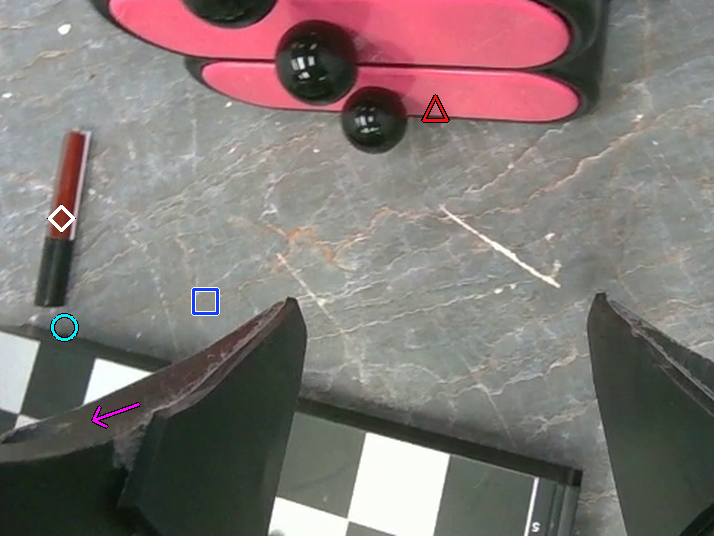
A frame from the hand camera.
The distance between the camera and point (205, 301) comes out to 0.35 m.
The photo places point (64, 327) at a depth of 0.38 m.
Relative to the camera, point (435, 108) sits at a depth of 0.29 m.
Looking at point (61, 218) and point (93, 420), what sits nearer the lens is point (93, 420).
